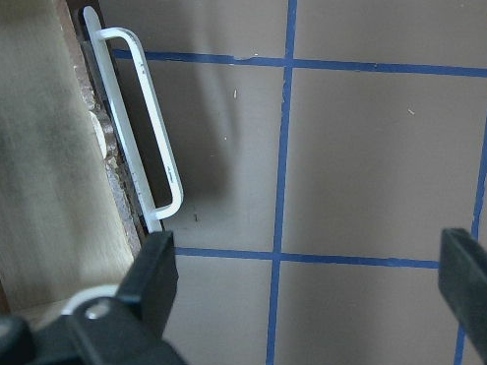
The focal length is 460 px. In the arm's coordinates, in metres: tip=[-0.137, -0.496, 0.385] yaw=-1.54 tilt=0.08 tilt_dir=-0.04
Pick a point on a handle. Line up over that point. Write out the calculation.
Handle: pixel (98, 34)
Where the gripper would land: (289, 122)
Gap right in the picture: about -0.152 m
Gap up in the picture: about 0.091 m
Picture right, in the arm's axes = (cos(yaw), sin(yaw)) = (cos(-1.54), sin(-1.54)) = (0.031, -1.000)
Picture up, in the arm's axes = (-sin(yaw), cos(yaw)) = (1.000, 0.031)
Move = gap right * picture right + gap up * picture up = -0.152 * (0.031, -1.000) + 0.091 * (1.000, 0.031) = (0.086, 0.155) m
Goal = tip + move = (-0.137, -0.496) + (0.086, 0.155) = (-0.051, -0.341) m
Distance to move = sqrt(0.086^2 + 0.155^2) = 0.177 m
Lined up before moving (within 0.02 m)? 0.177 >= 0.02, so no
